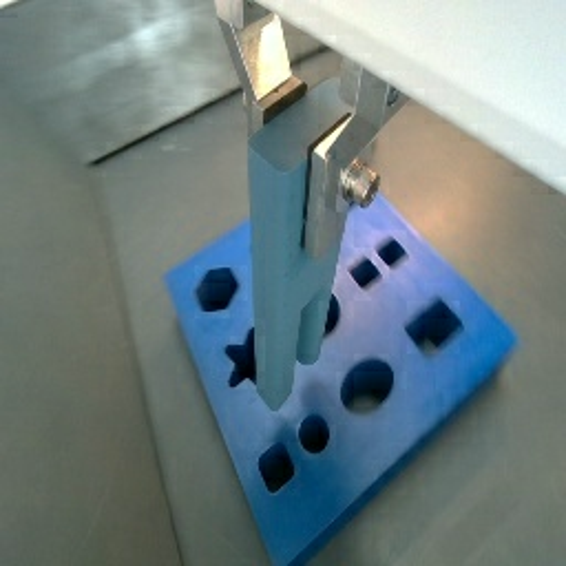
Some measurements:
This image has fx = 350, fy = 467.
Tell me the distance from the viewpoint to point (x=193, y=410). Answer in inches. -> 13 inches
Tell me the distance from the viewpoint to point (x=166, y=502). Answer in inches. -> 12 inches
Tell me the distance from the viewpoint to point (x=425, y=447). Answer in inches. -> 11 inches
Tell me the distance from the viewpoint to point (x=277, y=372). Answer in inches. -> 8 inches
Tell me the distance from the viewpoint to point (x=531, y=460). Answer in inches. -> 11 inches
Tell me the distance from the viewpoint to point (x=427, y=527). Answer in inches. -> 10 inches
